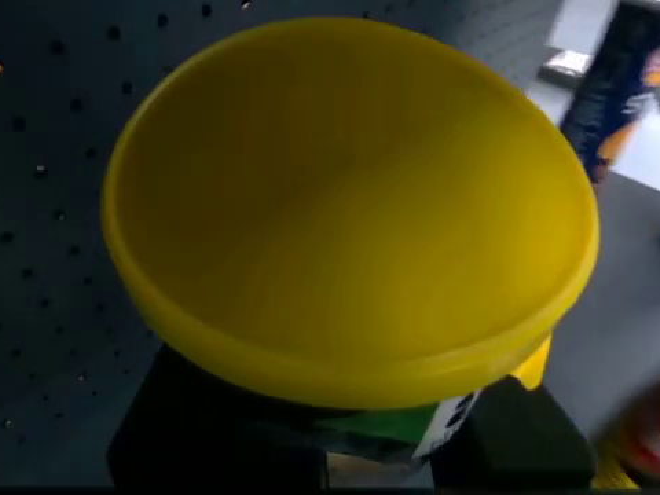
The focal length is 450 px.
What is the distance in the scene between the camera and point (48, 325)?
27.1cm

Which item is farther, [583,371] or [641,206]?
[641,206]

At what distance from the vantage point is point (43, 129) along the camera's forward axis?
218 mm

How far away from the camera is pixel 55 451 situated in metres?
0.30

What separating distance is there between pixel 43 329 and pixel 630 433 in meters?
0.40

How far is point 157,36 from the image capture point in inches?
9.48

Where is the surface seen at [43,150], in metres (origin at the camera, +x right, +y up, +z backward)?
(-0.150, 0.051, -0.222)

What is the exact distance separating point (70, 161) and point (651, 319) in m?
0.47

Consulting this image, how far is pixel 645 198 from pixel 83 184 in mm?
582

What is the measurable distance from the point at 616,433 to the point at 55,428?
399mm

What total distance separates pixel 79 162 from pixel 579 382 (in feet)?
1.25

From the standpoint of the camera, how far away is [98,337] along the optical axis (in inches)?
11.88

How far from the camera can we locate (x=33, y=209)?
0.767 ft

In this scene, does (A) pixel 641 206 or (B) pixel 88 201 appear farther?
(A) pixel 641 206

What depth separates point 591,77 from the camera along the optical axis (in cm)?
40.9

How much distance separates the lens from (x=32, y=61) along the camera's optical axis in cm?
20.1

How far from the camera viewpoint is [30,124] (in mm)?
213

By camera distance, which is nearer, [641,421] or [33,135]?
[33,135]

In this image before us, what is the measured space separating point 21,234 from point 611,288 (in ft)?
1.57

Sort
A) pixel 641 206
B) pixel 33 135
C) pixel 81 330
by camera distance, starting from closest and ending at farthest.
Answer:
1. pixel 33 135
2. pixel 81 330
3. pixel 641 206

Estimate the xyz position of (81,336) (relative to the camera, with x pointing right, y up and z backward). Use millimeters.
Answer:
(-170, -61, -292)

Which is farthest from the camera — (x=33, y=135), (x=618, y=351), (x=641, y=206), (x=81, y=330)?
(x=641, y=206)

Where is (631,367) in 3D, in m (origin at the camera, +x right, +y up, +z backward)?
(0.235, -0.094, -0.369)
